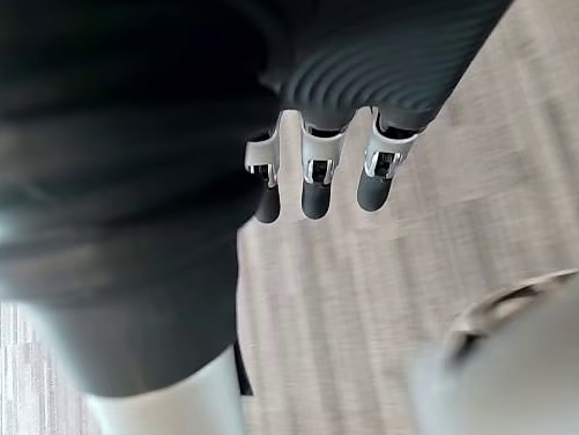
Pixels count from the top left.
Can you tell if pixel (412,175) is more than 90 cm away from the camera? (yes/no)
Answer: no
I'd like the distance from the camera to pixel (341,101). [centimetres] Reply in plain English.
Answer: From the lens, pixel (341,101) is about 9.6 cm away.
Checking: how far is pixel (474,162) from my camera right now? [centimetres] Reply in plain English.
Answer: Measured from the camera, pixel (474,162) is 53.6 cm away.
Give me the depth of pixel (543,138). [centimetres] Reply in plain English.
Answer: The depth of pixel (543,138) is 50.2 cm.
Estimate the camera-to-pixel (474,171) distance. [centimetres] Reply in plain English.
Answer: The camera sees pixel (474,171) at a depth of 53.4 cm.
